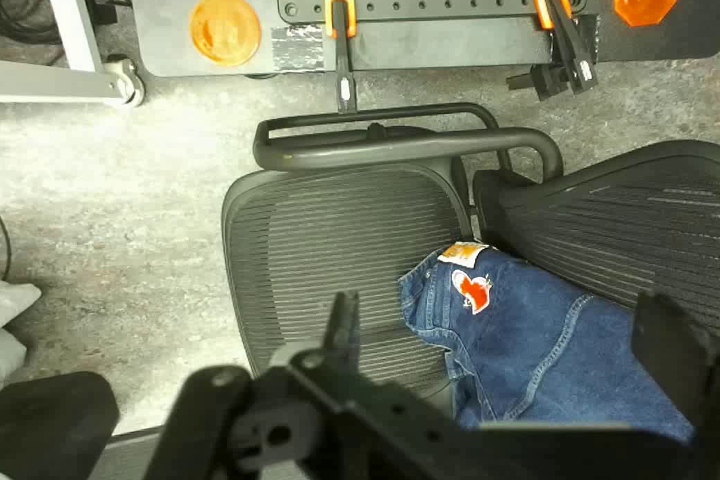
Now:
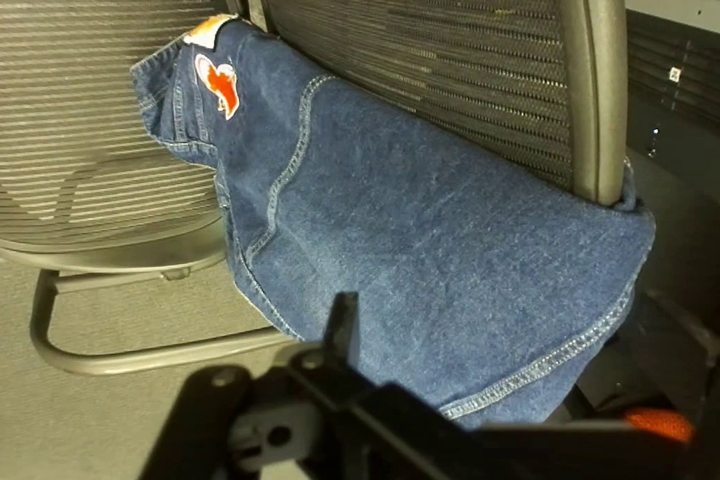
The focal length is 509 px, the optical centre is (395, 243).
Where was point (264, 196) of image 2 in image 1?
[525, 375]
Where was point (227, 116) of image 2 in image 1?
[474, 311]
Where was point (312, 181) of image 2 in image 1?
[574, 365]
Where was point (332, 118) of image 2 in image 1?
[599, 324]
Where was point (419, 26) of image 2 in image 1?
[672, 271]
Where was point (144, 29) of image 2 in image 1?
[407, 252]
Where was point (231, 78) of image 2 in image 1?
[484, 287]
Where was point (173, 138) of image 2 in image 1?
[423, 326]
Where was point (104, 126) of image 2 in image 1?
[370, 318]
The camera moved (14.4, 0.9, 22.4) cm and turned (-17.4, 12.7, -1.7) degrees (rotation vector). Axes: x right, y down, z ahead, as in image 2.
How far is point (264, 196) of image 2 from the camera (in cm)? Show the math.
Match in image 1: (525, 375)
Lens distortion: small
Corrected for the turn = (525, 375) rotated by (17.4, -12.7, 1.7) degrees = (405, 217)
Shift in x = 405 - 264 = 141 px
Pixels from centre = 405 - 395 = 10 px
Depth = (focal length × move right - pixels from centre × move ahead) / shift = (509 × 14.4 - 10 × 22.4) / 141 = (7329.6 - 224) / 141 = 7105.6 / 141 = 50.4 cm
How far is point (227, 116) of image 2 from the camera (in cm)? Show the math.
Match in image 1: (474, 311)
Lens distortion: small
Corrected for the turn = (474, 311) rotated by (17.4, -12.7, 1.7) degrees = (360, 155)
Shift in x = 360 - 227 = 133 px
Pixels from centre = 360 - 395 = -35 px
Depth = (focal length × move right - pixels from centre × move ahead) / shift = (509 × 14.4 - (-35) × 22.4) / 133 = (7329.6 - (-784)) / 133 = 8113.6 / 133 = 61.0 cm
